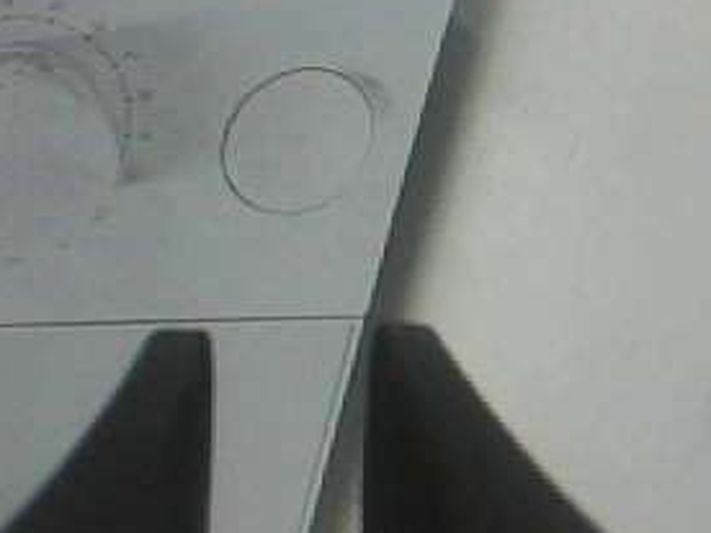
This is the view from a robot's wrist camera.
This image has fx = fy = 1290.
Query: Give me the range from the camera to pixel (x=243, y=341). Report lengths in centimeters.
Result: Approximately 30.5cm.
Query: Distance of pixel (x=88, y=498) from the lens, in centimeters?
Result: Approximately 8.8cm.
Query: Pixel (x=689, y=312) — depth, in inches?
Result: Approximately 9.4in.
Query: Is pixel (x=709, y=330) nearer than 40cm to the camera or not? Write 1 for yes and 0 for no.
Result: 1
